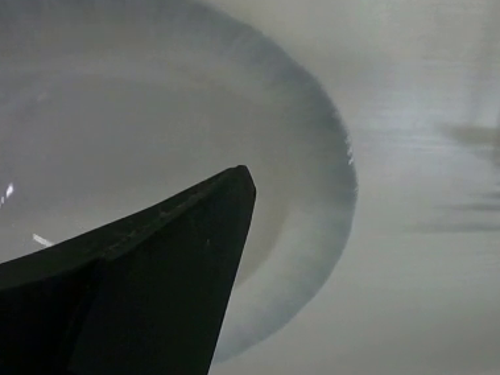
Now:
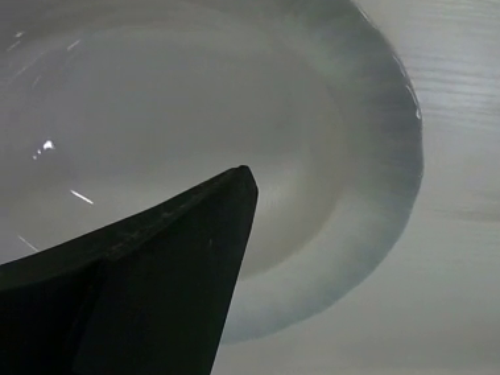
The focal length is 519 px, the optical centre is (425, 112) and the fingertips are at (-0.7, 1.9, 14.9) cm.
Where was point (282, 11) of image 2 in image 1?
[218, 54]
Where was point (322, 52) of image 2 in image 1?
[257, 84]
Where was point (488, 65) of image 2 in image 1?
[410, 89]
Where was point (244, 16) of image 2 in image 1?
[185, 63]
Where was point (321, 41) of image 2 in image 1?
[255, 76]
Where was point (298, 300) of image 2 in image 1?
[258, 320]
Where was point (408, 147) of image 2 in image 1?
[341, 166]
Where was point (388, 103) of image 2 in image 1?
[320, 129]
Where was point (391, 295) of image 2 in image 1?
[346, 313]
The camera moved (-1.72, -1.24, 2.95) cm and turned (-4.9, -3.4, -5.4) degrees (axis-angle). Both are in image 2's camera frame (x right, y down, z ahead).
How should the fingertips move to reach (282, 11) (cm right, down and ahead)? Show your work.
In image 1: (218, 54)
Lens distortion: small
Corrected for the turn = (218, 54) rotated by (4.9, 3.4, 5.4) degrees = (258, -7)
Parallax in x = 258 - 282 = -24 px
Pixels from centre = 258 - 425 = -167 px
Depth = (focal length * move right - pixels from centre * move ahead) / parallax = (519 * (-1.72) - (-167) * 2.95) / (-24) = (-892.68 - (-492.65)) / (-24) = -400.03 / (-24) = 16.7 cm
Right of the camera = (x - centre x) * depth / focal length = (282 - 425) * 16.7 / 519 = -4.6 cm
Down from the camera = (y - centre y) * depth / focal length = (11 - 112) * 16.7 / 519 = -3.2 cm
From the fingertips = (right, down, depth) - fingertips = (-4.6, -3.2, 16.7) - (-0.7, 1.9, 14.9) = (-3.9, -5.1, 1.8) cm
Is that point where the fingertips would close? no
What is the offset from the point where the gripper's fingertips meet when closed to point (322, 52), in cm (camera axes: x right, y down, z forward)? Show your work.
In image 1: (257, 84)
Lens distortion: small
Corrected for the turn = (257, 84) rotated by (4.9, 3.4, 5.4) degrees = (294, 26)
Parallax in x = 294 - 322 = -28 px
Pixels from centre = 294 - 425 = -131 px
Depth = (focal length * move right - pixels from centre * move ahead) / parallax = (519 * (-1.72) - (-131) * 2.95) / (-28) = (-892.68 - (-386.45)) / (-28) = -506.23 / (-28) = 18.1 cm
Right of the camera = (x - centre x) * depth / focal length = (322 - 425) * 18.1 / 519 = -3.6 cm
Down from the camera = (y - centre y) * depth / focal length = (52 - 112) * 18.1 / 519 = -2.1 cm
From the fingertips = (right, down, depth) - fingertips = (-3.6, -2.1, 18.1) - (-0.7, 1.9, 14.9) = (-2.9, -4.0, 3.2) cm
Is that point where the fingertips would close? no
